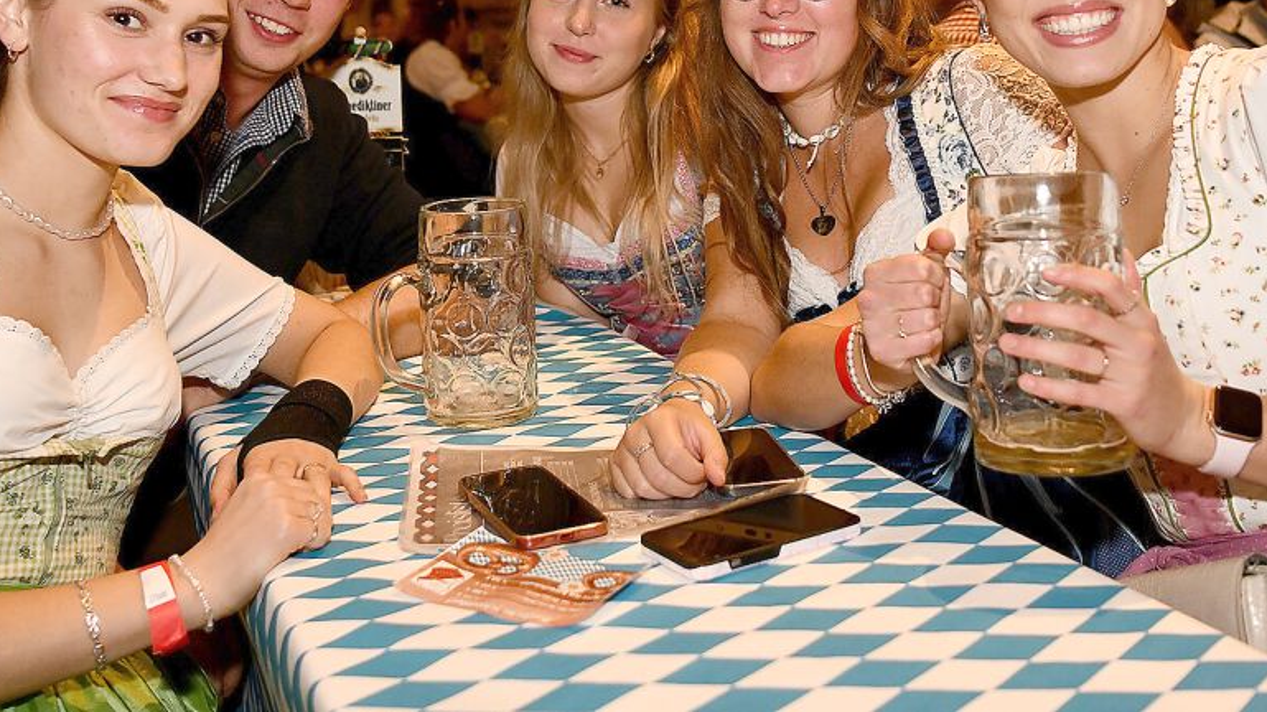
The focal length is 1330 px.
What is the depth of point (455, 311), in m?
1.598
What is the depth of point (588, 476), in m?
1.323
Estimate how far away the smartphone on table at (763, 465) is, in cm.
132.5
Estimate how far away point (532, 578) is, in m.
1.084
